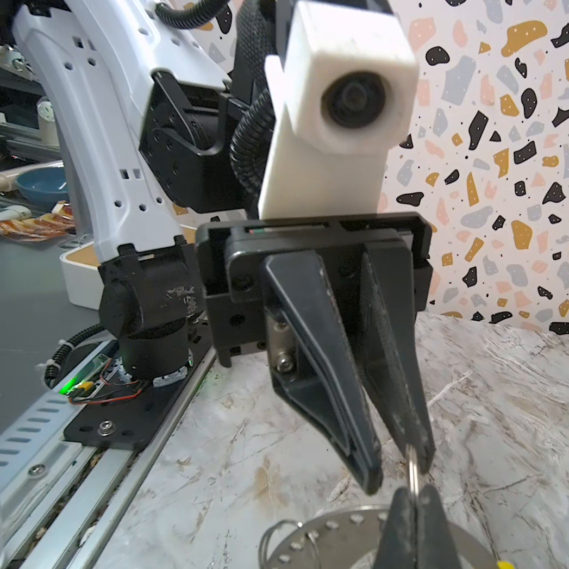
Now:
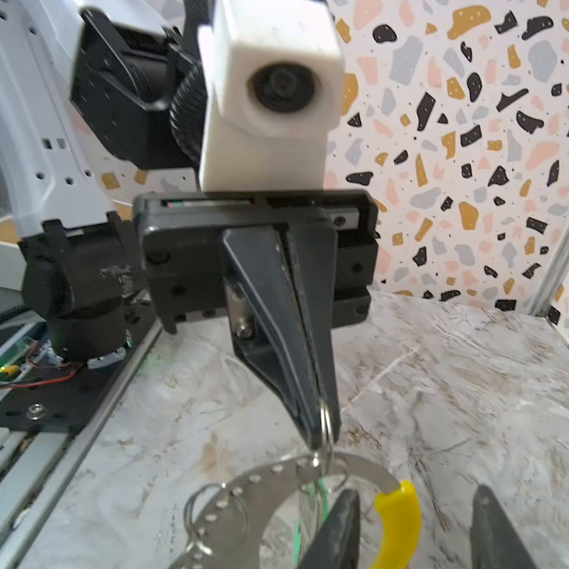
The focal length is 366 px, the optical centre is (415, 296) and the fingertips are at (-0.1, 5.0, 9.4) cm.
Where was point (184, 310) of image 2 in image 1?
[240, 342]
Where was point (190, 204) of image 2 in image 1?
[253, 231]
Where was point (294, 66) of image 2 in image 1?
[369, 76]
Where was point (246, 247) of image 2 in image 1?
[295, 272]
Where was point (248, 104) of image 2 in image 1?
[320, 119]
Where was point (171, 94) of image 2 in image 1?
[226, 138]
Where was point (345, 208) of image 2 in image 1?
[401, 231]
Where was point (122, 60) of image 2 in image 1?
[182, 116]
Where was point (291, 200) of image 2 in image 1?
[351, 223]
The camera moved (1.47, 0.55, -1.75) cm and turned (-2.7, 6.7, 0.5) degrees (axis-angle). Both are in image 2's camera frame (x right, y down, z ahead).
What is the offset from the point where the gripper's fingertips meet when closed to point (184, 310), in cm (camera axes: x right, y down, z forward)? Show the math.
Match in image 1: (240, 342)
Lens distortion: small, but non-square pixels can throw off triangulation
Estimated depth ≈ 16.4 cm
Right of the camera = (x - centre x) · depth / focal length = (184 - 415) · 16.4 / 366 = -10.4 cm
Down from the camera = (y - centre y) · depth / focal length = (310 - 296) · 16.4 / 366 = 0.6 cm
Offset = (right, down, depth) - fingertips = (-10.4, 0.6, 16.4) - (-0.1, 5.0, 9.4) = (-10.3, -4.4, 7.0) cm
Between the fingers? no
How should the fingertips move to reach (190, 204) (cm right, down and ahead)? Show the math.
Match in image 1: (253, 231)
Lens distortion: small
With the camera's turn undone = (253, 231) rotated by (2.7, -6.7, -0.5) degrees = (196, 210)
Disparity in x = 196 - 190 = 6 px, too small to triangulate
Estimated depth ≈ 14.5 cm
Right of the camera ≈ -8.9 cm
Down from the camera ≈ -3.4 cm
Offset = (right, down, depth) - fingertips = (-8.9, -3.4, 14.5) - (-0.1, 5.0, 9.4) = (-8.8, -8.4, 5.1) cm
Between the fingers? no
